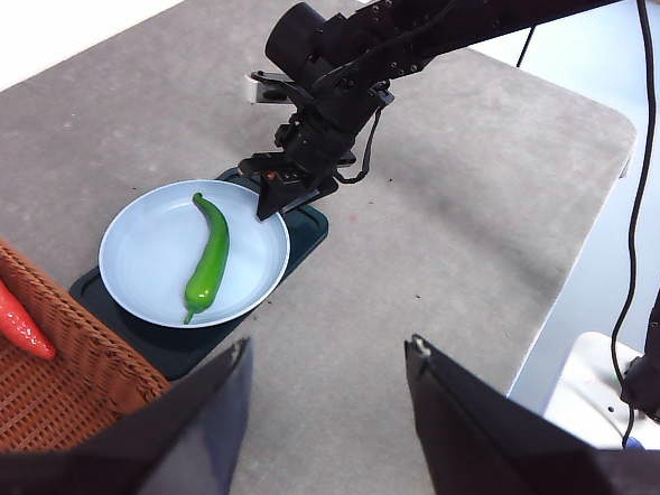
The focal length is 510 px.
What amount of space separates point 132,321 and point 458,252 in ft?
1.242

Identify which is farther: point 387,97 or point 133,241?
point 133,241

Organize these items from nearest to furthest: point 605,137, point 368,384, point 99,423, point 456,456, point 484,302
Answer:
point 456,456
point 99,423
point 368,384
point 484,302
point 605,137

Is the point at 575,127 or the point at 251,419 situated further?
the point at 575,127

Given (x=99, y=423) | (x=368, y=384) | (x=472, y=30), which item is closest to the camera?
(x=472, y=30)

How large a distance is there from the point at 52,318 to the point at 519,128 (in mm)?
674

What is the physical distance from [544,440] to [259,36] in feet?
2.949

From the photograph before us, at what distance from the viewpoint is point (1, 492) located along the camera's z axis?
0.169ft

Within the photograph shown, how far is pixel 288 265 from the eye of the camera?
22.84 inches

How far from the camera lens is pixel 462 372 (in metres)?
0.107

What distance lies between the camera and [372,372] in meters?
0.512

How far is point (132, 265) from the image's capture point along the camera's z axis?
56.2 cm

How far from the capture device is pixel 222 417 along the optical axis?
10.3 cm

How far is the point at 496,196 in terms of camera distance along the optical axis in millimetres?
686

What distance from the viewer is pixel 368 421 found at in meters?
0.481

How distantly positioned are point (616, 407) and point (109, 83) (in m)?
0.777

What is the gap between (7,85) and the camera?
73.3 centimetres

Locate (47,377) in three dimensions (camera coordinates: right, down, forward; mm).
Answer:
(-259, 120, 470)

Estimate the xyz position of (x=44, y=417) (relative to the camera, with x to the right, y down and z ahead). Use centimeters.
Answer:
(-25.2, 15.0, 45.1)

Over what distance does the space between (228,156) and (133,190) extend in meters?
0.130

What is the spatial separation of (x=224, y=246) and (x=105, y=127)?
28.4 cm

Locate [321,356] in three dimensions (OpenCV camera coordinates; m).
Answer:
(-0.009, 0.112, 0.518)

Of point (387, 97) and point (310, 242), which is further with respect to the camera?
point (310, 242)
